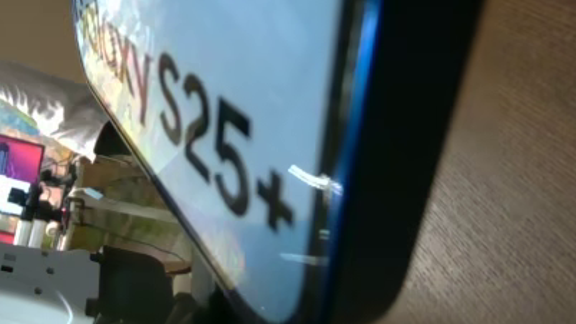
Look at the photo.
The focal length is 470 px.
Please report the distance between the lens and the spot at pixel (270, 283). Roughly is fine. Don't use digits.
three centimetres

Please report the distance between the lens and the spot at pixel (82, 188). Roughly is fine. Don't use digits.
two hundred eleven centimetres

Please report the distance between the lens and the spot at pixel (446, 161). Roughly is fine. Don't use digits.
thirty-one centimetres

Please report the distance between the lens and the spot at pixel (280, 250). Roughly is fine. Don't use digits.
three centimetres

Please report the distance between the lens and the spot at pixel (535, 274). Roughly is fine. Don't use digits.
twenty-five centimetres

